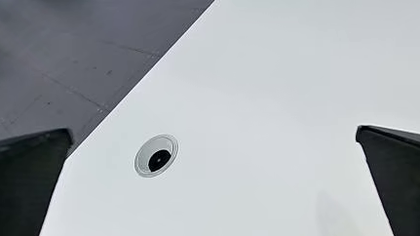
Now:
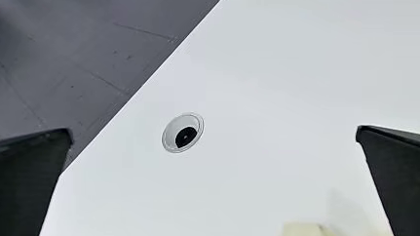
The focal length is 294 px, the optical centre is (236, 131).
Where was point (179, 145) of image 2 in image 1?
[153, 169]
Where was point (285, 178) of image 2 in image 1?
[258, 204]
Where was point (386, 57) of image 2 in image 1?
[356, 79]
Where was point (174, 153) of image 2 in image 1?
[147, 177]
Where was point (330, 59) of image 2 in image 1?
[303, 80]
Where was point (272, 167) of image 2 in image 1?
[246, 192]
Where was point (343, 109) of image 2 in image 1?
[316, 132]
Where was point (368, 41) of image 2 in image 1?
[339, 63]
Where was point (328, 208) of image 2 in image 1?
[302, 235]
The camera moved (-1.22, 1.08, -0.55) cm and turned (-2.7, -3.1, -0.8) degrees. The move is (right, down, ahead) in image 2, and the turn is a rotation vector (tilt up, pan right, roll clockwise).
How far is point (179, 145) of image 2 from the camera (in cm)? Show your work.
In image 1: (153, 169)
Lens distortion: small
Corrected for the turn = (153, 169) rotated by (2.7, 3.1, 0.8) degrees = (170, 154)
Shift in x = 170 - 179 = -9 px, too small to triangulate
Depth ≈ 39.1 cm
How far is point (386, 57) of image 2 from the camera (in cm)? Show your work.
In image 1: (356, 79)
Lens distortion: small
Corrected for the turn = (356, 79) rotated by (2.7, 3.1, 0.8) degrees = (377, 65)
Shift in x = 377 - 386 = -9 px, too small to triangulate
Depth ≈ 33.0 cm
